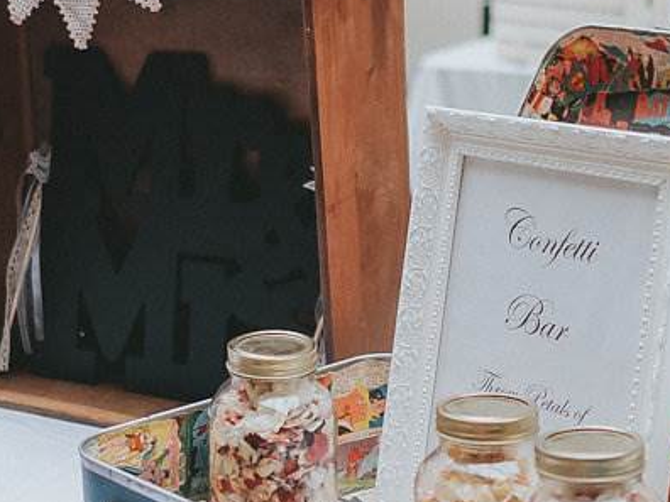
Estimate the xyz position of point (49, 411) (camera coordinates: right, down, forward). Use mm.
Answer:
(-285, 161, 1525)

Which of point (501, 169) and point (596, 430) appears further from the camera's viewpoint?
point (501, 169)

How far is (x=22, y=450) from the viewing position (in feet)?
4.68

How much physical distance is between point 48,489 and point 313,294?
33 cm

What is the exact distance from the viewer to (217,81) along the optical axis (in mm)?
1537

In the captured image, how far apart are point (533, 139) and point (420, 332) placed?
0.57 feet

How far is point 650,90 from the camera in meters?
1.25

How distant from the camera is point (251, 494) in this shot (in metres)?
1.08

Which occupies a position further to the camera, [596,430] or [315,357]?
[315,357]

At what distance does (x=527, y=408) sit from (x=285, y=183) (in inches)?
24.7

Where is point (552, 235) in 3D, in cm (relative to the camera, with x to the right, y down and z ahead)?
(16, -1, 109)

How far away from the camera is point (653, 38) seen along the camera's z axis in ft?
4.04

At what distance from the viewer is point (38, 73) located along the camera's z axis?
166 cm

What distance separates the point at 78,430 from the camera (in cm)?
148

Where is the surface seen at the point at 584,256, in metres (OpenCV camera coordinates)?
(0.17, 0.00, 1.07)

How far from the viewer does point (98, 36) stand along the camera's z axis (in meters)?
1.62

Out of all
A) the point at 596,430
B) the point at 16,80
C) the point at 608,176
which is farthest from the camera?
the point at 16,80

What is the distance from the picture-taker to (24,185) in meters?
1.66

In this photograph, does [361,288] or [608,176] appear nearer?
[608,176]

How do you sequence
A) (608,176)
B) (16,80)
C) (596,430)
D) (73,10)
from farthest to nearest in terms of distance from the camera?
(16,80)
(73,10)
(608,176)
(596,430)

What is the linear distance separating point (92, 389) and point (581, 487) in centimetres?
83

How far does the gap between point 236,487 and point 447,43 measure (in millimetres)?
3095

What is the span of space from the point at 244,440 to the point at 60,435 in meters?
0.45
